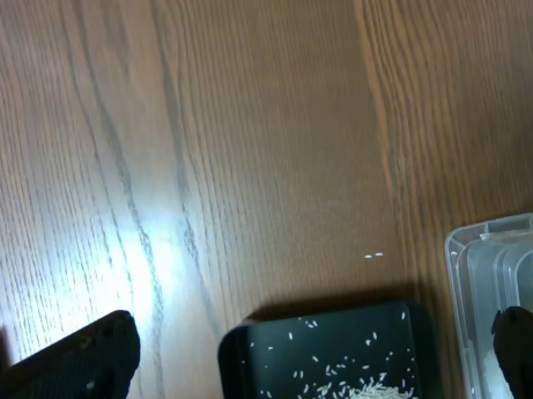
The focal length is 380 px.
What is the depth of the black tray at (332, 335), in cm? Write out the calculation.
Physical size ~ 20.8 cm
Edges: (219, 352), (436, 352)
Size in the image = 436 - 219 = 217 px
Distance from the camera = focal length * physical size / size in the image = 380 * 20.8 / 217 = 36.4 cm
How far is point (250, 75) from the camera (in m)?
0.362
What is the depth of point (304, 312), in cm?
36.1
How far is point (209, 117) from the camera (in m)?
0.360
